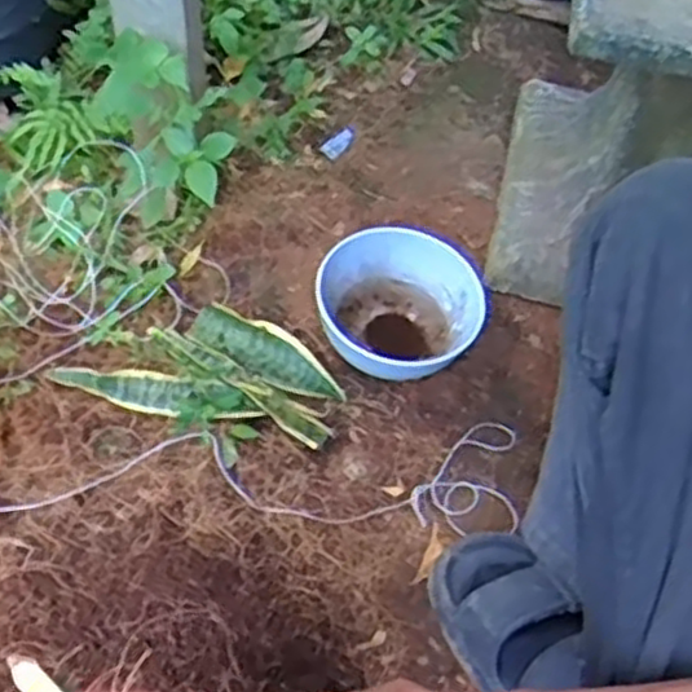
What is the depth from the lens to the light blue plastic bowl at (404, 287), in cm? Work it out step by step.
Edge pixels: (315, 304), (489, 304)
Real size parallel to the image plane ≈ 15.5 cm
Size in pixels = 489 − 315 = 174 px
Focal length ≈ 900 px
Distance from the camera = focal length × real size ÷ size in pixels = 900 × 15.5 ÷ 174 = 80.2 cm
